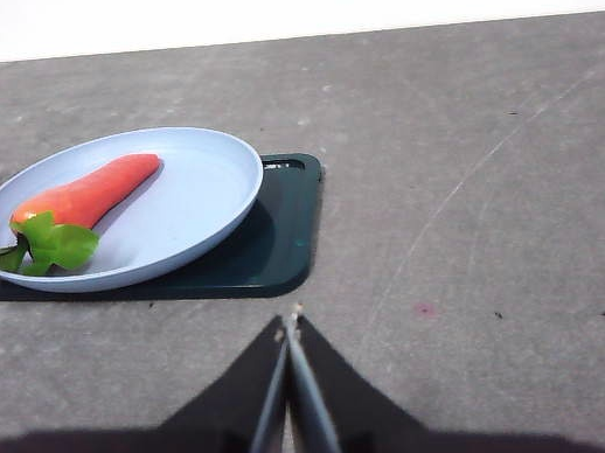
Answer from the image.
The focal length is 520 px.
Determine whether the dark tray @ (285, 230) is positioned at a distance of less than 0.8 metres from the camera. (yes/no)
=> yes
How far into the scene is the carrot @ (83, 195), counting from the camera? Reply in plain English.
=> 0.351 metres or so.
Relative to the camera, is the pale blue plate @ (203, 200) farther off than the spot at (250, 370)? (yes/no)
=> yes
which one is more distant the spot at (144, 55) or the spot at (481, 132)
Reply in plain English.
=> The spot at (144, 55) is further.
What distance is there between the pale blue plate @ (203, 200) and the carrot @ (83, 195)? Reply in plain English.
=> The distance is about 0.082 metres.
